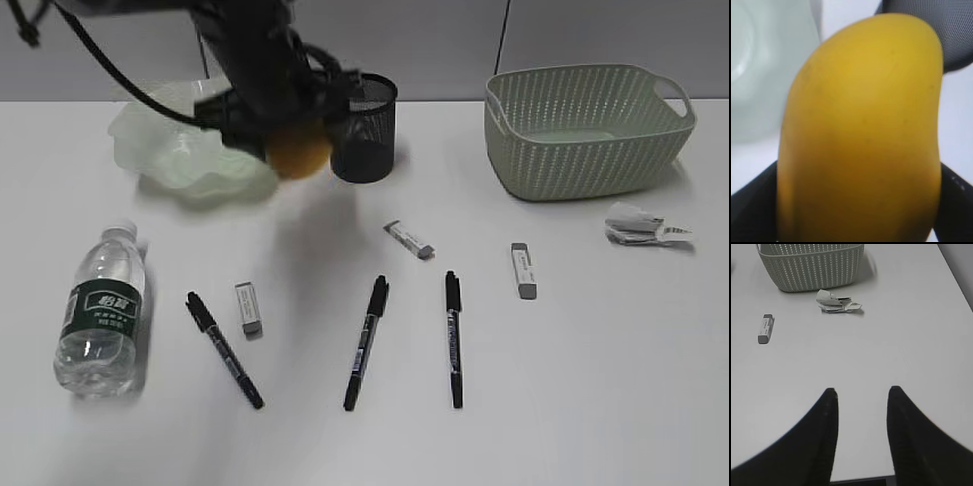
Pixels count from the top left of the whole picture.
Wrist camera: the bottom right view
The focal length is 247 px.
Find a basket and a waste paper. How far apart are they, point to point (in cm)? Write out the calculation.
Basket: at (812, 264), depth ~ 47.2 cm
Waste paper: at (836, 300), depth ~ 47.7 cm
Difference across the image ~ 7.9 cm
Depth difference = 47.7 - 47.2 = 0.5 cm
Total distance = sqrt(difference across the image**2 + depth difference**2) = sqrt(7.9**2 + 0.5**2) = 7.9 cm
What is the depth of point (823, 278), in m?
0.506
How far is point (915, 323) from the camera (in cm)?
47.8
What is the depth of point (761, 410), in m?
0.364
